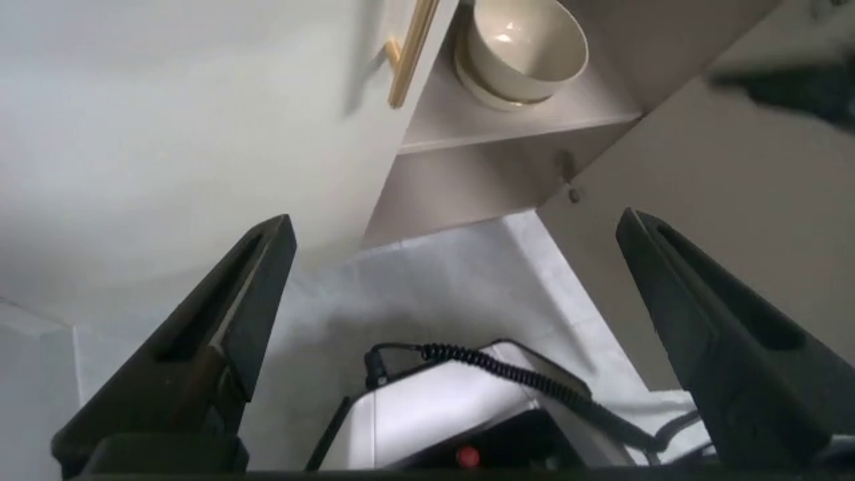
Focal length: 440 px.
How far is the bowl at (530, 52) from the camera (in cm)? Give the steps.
True size ≈ 15.5 cm
Endpoints: (462, 52), (588, 52)
Size in the image = 588 − 462 = 126 px
Distance = focal length × true size ÷ size in the image = 440 × 15.5 ÷ 126 = 54.1 cm
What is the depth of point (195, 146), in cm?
35.3
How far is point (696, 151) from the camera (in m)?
0.59
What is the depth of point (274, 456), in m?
0.70
